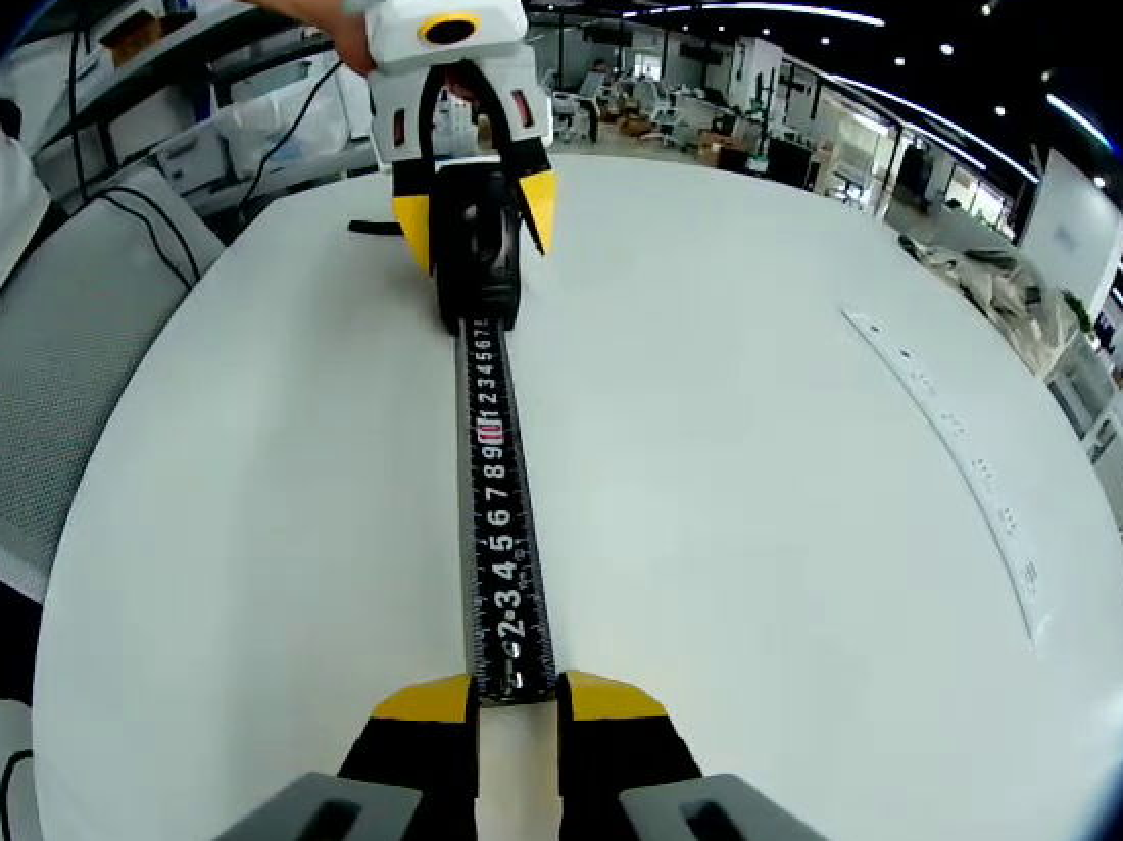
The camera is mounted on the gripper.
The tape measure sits twelve centimetres from the camera.
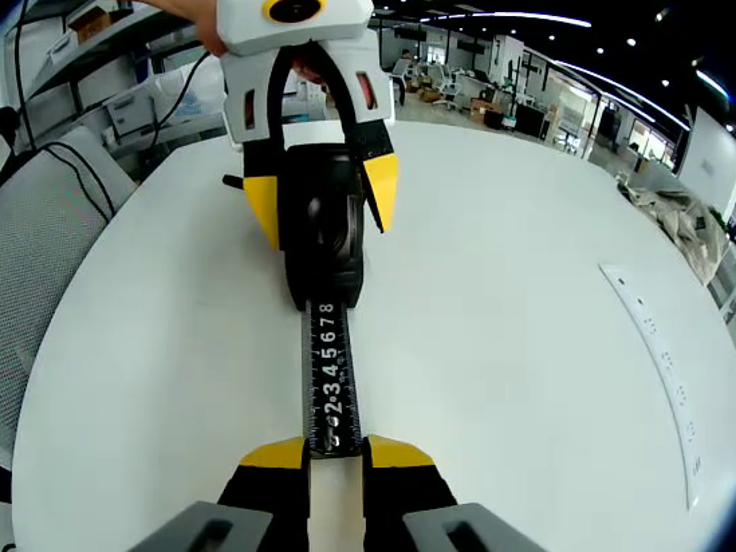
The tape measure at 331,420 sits twelve centimetres from the camera.
